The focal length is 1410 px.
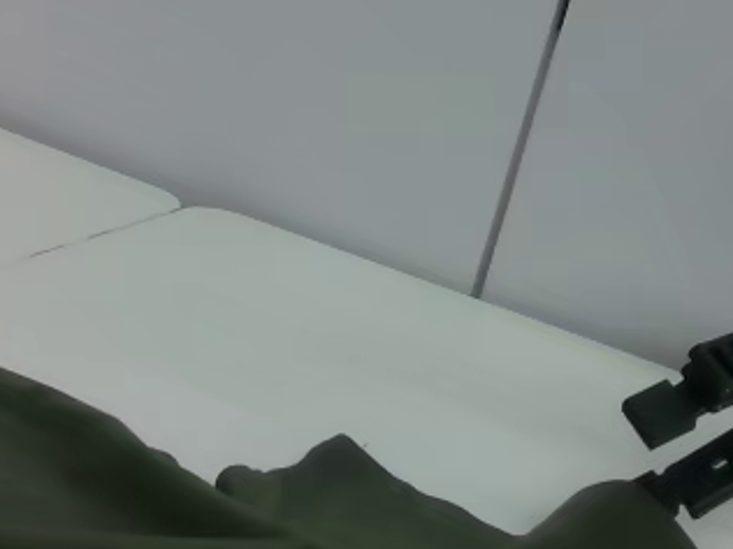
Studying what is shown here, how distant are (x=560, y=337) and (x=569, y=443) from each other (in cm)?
14.6

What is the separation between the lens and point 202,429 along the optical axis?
0.551m

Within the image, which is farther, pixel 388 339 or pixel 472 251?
pixel 472 251

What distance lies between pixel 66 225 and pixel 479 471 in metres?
0.282

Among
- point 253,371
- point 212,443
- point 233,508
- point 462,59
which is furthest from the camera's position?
point 462,59

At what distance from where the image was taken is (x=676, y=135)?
0.770m

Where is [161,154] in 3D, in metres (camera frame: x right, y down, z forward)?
(-0.127, -0.075, 0.871)

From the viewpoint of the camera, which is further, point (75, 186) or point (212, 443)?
point (75, 186)

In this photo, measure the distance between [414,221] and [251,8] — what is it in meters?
0.159

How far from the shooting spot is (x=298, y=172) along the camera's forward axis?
84.4 centimetres

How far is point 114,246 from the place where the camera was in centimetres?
73.1

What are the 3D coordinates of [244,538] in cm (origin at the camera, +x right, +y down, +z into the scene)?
(-3.9, 8.4, 44.9)

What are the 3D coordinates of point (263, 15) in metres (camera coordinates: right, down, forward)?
(-0.061, -0.153, 0.829)

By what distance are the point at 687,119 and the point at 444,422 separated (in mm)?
250

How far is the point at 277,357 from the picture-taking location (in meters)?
0.644

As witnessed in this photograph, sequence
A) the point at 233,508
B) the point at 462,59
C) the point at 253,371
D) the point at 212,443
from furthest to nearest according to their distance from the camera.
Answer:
1. the point at 462,59
2. the point at 253,371
3. the point at 212,443
4. the point at 233,508

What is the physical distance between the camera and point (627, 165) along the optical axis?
2.564ft

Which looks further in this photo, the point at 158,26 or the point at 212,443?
the point at 158,26

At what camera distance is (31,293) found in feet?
2.101

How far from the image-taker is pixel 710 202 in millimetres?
773

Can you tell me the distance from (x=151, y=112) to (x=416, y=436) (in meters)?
0.352

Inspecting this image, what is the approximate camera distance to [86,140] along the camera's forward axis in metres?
0.885

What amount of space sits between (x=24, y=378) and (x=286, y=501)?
0.117 m
